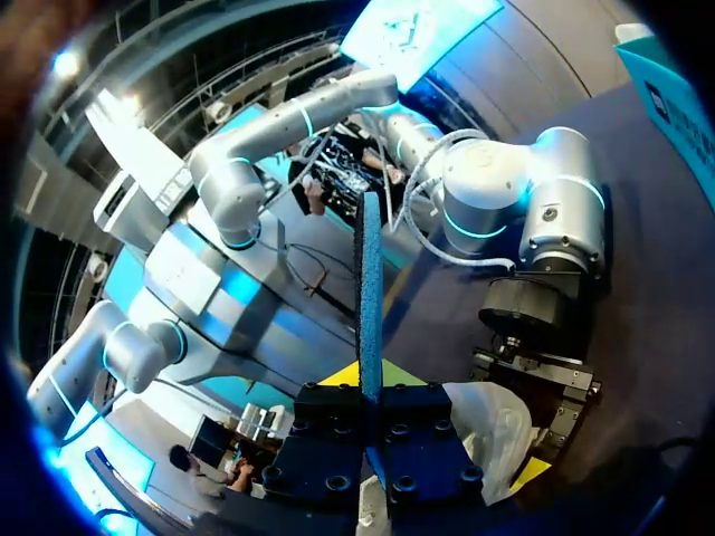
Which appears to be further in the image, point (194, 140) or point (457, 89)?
point (194, 140)

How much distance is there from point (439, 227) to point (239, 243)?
1.792ft

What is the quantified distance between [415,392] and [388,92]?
56.0 centimetres

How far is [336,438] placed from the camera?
0.064 m

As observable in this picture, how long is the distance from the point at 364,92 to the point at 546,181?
41.9 centimetres

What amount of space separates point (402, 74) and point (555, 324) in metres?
1.779

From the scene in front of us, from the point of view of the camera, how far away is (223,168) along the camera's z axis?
331 millimetres

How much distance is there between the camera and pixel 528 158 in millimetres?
200

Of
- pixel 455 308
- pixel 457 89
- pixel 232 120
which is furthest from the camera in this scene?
pixel 232 120

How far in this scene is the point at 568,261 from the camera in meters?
0.150

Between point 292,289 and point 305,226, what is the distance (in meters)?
1.657

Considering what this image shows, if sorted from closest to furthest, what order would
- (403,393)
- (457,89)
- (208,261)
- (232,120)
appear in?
(403,393) < (208,261) < (457,89) < (232,120)

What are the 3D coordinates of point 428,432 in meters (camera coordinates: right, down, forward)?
(0.019, 0.054, 0.065)

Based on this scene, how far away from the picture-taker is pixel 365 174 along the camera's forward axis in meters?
1.238

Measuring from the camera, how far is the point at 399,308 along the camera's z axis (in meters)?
0.510

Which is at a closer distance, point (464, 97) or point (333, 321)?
point (333, 321)

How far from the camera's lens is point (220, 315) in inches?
19.60

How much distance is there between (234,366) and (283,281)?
31.8cm

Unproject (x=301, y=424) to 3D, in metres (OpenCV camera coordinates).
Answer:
(-0.026, 0.053, 0.068)

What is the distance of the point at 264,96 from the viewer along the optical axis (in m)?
3.302

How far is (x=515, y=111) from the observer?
127.3cm

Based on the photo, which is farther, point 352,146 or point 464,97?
point 464,97

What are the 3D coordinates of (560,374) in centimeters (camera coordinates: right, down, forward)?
(13.8, 7.4, 12.1)
